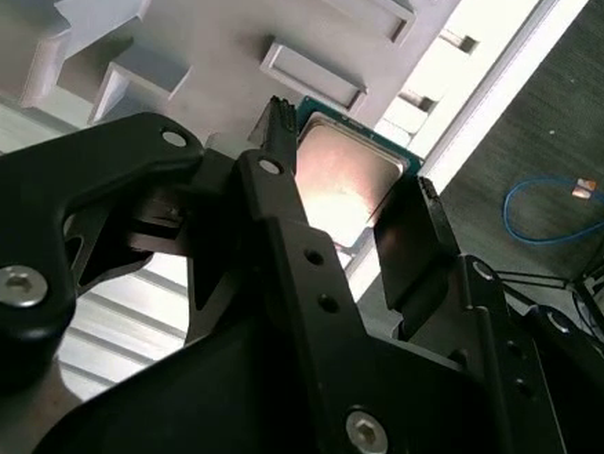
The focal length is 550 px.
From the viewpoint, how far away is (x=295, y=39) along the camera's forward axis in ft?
0.95

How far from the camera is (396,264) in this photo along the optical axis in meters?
0.14

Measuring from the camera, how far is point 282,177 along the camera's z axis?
0.366 feet

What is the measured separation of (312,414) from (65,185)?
51mm

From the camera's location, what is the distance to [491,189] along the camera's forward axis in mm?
1304

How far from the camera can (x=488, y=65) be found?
0.987ft

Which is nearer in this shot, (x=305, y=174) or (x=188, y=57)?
(x=305, y=174)

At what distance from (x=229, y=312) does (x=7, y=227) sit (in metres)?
0.04

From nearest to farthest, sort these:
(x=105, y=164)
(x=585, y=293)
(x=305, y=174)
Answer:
(x=105, y=164)
(x=305, y=174)
(x=585, y=293)

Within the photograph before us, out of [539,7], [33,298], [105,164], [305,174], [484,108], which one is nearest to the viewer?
[33,298]

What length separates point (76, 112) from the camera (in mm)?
325

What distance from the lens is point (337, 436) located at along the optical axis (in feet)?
0.21

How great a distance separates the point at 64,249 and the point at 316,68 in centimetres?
23.6

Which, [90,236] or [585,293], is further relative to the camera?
[585,293]

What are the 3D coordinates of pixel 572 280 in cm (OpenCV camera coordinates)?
(63.8, 12.6, 128.2)

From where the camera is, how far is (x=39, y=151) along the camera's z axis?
89 mm

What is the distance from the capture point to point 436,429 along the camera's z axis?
0.08m

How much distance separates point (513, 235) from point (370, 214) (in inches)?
51.86

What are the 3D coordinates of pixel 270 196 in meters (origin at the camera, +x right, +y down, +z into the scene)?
(-0.006, -0.006, 0.103)

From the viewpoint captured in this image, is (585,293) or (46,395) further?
(585,293)

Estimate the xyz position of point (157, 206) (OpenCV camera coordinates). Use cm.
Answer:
(-2.8, -0.4, 10.8)

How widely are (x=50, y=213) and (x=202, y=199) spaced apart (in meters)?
0.03
